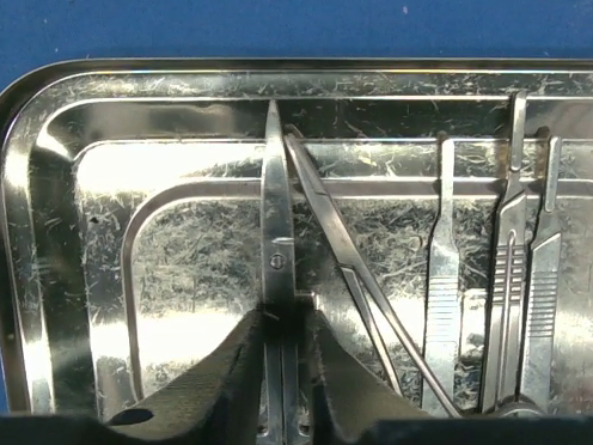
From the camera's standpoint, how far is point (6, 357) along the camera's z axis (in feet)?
0.503

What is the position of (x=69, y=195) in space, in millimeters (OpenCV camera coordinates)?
(-71, -8, 148)

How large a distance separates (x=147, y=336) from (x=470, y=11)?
0.142 meters

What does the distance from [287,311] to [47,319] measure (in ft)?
0.260

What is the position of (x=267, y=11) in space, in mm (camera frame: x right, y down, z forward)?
(-8, -61, 137)

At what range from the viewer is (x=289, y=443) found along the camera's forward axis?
15.4 cm

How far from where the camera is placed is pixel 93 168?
0.481ft

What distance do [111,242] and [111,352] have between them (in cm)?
3.8

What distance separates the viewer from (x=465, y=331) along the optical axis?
151 mm

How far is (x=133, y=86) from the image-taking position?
0.455 feet

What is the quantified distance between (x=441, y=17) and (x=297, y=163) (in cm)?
6.0

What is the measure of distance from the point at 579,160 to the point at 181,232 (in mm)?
126

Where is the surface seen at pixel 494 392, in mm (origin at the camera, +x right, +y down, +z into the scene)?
(67, 58, 153)

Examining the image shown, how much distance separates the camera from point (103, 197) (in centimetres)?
14.8

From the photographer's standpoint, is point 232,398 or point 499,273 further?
point 499,273

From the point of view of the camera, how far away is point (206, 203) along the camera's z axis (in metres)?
0.146

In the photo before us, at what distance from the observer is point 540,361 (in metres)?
0.152

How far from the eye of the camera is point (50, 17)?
0.139 meters

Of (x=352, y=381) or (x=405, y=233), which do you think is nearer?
(x=352, y=381)

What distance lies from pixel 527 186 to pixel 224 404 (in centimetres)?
11.5
